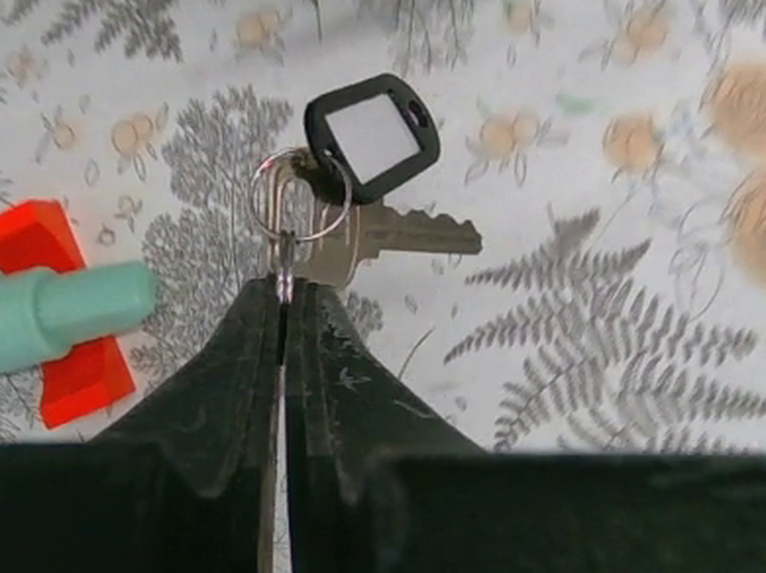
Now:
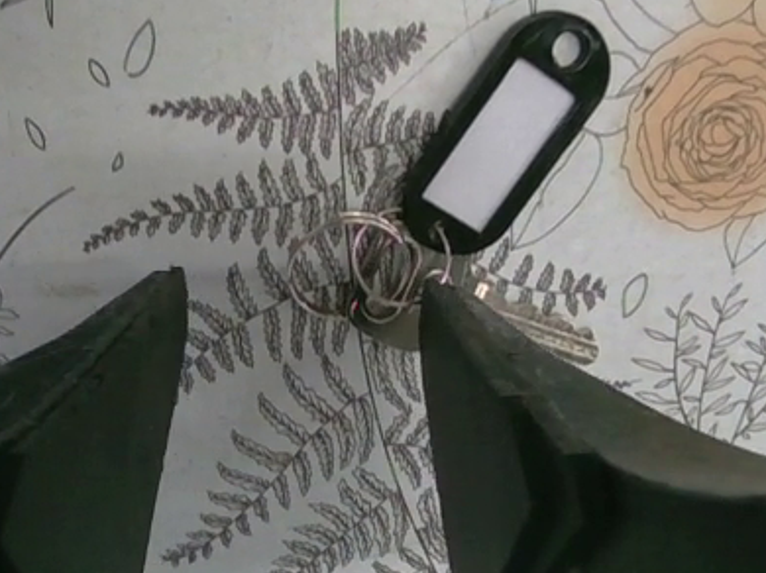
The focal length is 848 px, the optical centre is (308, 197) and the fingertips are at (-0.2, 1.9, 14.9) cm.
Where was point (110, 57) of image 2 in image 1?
[441, 259]
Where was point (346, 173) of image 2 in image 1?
[576, 295]
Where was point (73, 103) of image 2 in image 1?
[427, 284]
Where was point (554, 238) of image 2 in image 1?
[711, 311]
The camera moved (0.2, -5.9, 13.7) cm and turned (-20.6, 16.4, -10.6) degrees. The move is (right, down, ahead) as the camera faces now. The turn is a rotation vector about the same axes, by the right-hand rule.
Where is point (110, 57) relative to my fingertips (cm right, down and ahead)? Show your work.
Match in image 1: (441, 259)
Lens distortion: small
With the camera's turn undone = (441, 259) rotated by (20.6, -16.4, 10.6) degrees = (211, -52)
Parallax in y = -52 − 57 = -109 px
Pixels from centre = -52 − 197 = -249 px
Depth = (focal length × move down − pixels from centre × move ahead) ÷ parallax = (848 × (-5.9) − (-249) × 13.7) ÷ (-109) = (-5003.2 − (-3411.3)) ÷ (-109) = -1591.9 ÷ (-109) = 14.6 cm
Right of the camera = (x − centre x) × depth ÷ focal length = (110 − 308) × 14.6 ÷ 848 = -3.4 cm
Down from the camera = (y − centre y) × depth ÷ focal length = (57 − 197) × 14.6 ÷ 848 = -2.4 cm
Offset = (right, down, depth) − fingertips = (-3.4, -2.4, 14.6) − (-0.2, 1.9, 14.9) = (-3.2, -4.3, -0.3) cm
Between the fingers? no
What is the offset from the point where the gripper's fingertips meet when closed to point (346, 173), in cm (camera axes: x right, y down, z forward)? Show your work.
Match in image 1: (576, 295)
Lens distortion: small
With the camera's turn undone = (576, 295) rotated by (20.6, -16.4, 10.6) degrees = (332, 12)
Parallax in y = 12 − 173 = -161 px
Pixels from centre = 12 − 197 = -185 px
Depth = (focal length × move down − pixels from centre × move ahead) ÷ parallax = (848 × (-5.9) − (-185) × 13.7) ÷ (-161) = (-5003.2 − (-2534.5)) ÷ (-161) = -2468.7 ÷ (-161) = 15.3 cm
Right of the camera = (x − centre x) × depth ÷ focal length = (346 − 308) × 15.3 ÷ 848 = 0.7 cm
Down from the camera = (y − centre y) × depth ÷ focal length = (173 − 197) × 15.3 ÷ 848 = -0.4 cm
Offset = (right, down, depth) − fingertips = (0.7, -0.4, 15.3) − (-0.2, 1.9, 14.9) = (0.9, -2.3, 0.4) cm
Between the fingers? no
